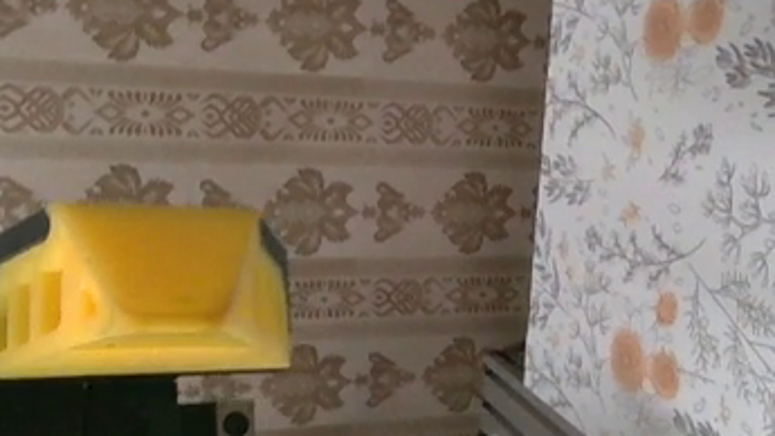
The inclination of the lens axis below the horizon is 17 deg.
